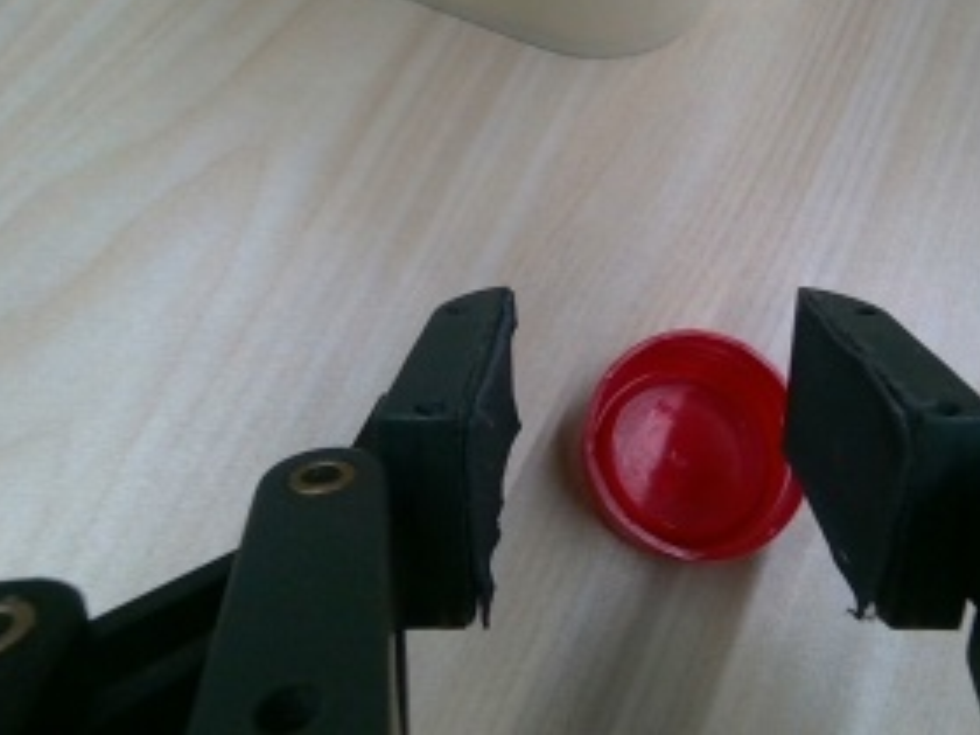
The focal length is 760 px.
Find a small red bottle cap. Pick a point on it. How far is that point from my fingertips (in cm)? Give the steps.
Where the fingertips would meet: at (656, 365), depth ≈ 11.4 cm
Small red bottle cap: at (691, 442), depth ≈ 11.9 cm
Forward = object depth − fingertip depth = 11.9 − 11.4 = 0.5 cm
Right of the fingertips ≈ 0.6 cm
Down from the fingertips ≈ 1.2 cm
Total distance = √(forward² + right² + down²) = √(0.5² + 0.6² + 1.2²) = 1.4 cm
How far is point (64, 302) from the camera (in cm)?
12.5
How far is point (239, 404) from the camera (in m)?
0.120
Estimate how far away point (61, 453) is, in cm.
11.6
